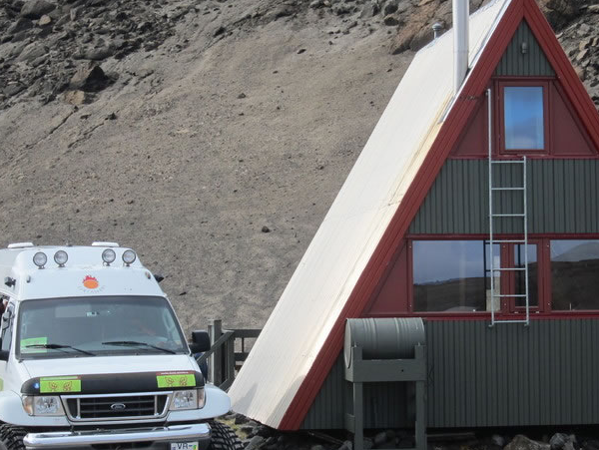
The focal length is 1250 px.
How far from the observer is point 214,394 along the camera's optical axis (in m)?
14.1

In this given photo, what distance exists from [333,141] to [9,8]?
26076 millimetres

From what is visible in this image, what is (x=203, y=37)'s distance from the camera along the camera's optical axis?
65.5 metres

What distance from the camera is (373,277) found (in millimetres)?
17414

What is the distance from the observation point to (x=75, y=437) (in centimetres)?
1322

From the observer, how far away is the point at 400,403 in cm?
1756

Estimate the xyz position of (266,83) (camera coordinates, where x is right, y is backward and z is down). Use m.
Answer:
(-1.59, -60.01, -6.75)

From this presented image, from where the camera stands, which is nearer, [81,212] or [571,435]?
[571,435]

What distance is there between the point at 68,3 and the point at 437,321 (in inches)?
2193

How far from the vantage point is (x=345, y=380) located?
17.4m

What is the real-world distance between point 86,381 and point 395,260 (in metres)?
5.72

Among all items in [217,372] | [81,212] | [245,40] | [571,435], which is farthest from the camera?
[245,40]

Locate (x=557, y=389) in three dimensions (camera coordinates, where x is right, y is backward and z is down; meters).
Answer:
(3.69, -17.74, 2.36)

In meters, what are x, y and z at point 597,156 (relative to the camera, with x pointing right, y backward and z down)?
(4.34, -18.10, -1.01)

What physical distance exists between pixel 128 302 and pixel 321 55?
47312mm

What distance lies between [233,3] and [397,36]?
477 inches

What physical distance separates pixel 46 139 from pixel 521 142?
144ft

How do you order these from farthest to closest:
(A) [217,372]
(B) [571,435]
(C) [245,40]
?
(C) [245,40]
(A) [217,372]
(B) [571,435]

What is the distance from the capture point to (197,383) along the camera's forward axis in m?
13.8

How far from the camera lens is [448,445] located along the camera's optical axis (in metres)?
17.8

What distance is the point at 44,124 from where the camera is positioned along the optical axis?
60.6m

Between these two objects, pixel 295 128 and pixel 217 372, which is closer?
pixel 217 372

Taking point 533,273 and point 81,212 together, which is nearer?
point 533,273
